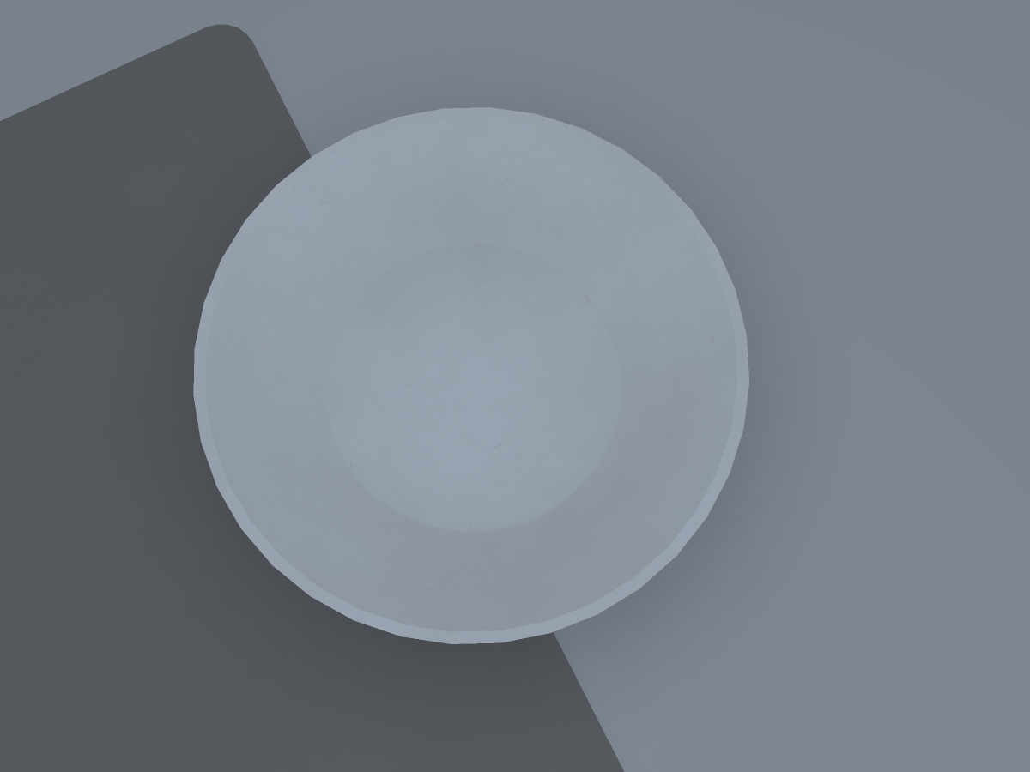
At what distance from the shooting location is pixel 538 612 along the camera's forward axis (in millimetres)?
430

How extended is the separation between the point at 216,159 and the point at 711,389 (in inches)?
5.95

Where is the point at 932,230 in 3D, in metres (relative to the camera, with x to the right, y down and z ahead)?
(0.114, -0.042, 0.478)

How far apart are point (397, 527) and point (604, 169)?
0.108 m

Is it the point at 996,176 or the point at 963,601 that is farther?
the point at 996,176

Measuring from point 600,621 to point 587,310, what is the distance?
82 mm

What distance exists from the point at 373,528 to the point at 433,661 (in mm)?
37

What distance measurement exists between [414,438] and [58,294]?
0.105 metres

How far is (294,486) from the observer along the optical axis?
44.7 centimetres

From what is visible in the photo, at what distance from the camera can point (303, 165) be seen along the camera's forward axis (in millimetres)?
458

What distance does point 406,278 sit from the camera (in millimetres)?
470

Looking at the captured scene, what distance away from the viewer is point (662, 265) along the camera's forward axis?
1.503ft

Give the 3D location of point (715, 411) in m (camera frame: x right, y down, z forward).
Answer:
(0.051, 0.006, 0.444)

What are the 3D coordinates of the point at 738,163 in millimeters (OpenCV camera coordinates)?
(62, -61, 483)

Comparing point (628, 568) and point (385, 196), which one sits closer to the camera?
point (628, 568)

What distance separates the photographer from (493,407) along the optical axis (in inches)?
18.16

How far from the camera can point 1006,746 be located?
443 millimetres

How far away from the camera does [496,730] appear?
444mm

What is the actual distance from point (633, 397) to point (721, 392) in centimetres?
2.6

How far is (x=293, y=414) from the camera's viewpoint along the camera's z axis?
17.95 inches
